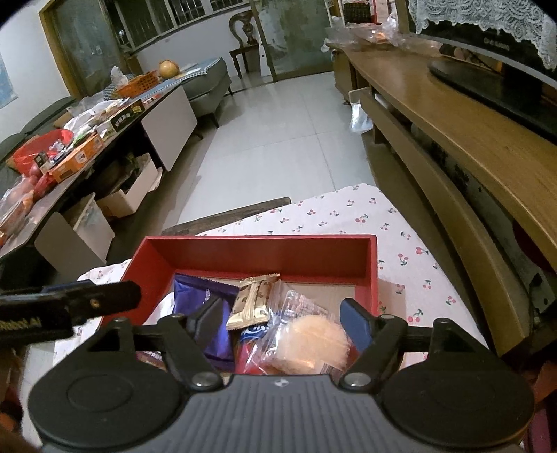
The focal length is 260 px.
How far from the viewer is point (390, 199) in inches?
21.99

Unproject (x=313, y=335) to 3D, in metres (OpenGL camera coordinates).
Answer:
(0.025, -0.072, -0.191)

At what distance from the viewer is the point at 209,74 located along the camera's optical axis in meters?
1.296

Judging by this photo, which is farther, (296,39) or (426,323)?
(296,39)

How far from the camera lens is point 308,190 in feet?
2.844

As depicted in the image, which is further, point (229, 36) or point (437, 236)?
point (229, 36)

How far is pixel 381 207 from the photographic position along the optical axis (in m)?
0.342

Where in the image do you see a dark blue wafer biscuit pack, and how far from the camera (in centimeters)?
[195, 293], 26.9 centimeters

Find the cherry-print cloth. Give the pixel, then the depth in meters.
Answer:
(400,244), 0.295 meters

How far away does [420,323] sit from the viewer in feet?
0.745

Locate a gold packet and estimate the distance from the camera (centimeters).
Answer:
[256,300], 26.3 centimeters

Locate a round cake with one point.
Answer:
(313, 342)

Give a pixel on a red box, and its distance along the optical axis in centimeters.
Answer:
(258, 251), 27.4 centimeters

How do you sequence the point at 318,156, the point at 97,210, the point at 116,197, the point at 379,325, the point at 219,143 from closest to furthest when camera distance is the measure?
the point at 379,325, the point at 97,210, the point at 116,197, the point at 318,156, the point at 219,143

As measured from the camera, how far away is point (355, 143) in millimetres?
1005

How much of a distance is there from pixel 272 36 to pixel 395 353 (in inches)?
107.30

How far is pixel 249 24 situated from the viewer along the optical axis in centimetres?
246.4

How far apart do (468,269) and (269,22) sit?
2.625 metres

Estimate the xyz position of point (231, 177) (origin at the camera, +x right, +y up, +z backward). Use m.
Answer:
(-0.206, 0.270, -1.046)

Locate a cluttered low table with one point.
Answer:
(87, 139)

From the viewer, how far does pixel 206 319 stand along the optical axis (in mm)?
104

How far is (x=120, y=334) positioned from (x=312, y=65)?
8.828ft

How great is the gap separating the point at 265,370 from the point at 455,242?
10.66 inches
